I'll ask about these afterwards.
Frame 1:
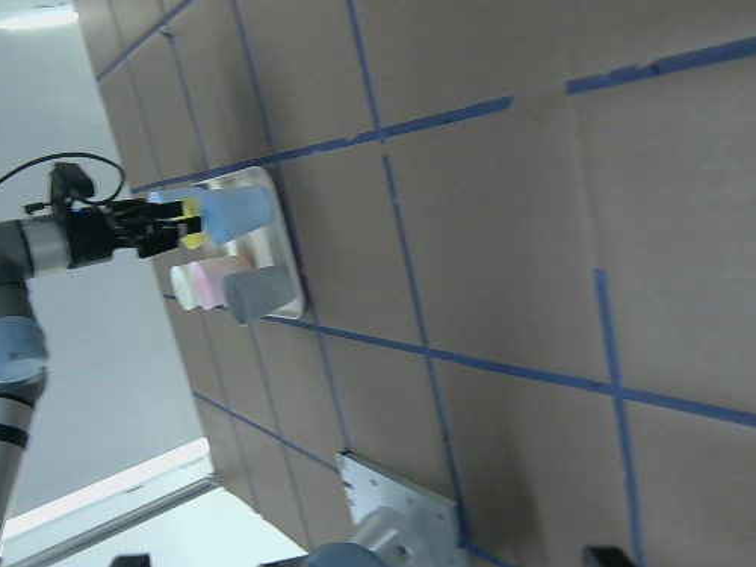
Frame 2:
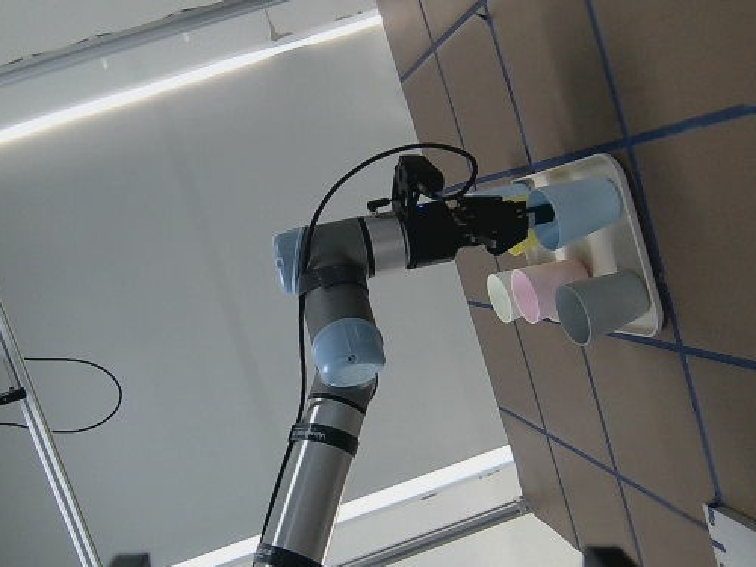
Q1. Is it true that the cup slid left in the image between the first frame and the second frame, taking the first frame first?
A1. no

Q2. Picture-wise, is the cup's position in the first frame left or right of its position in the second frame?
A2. left

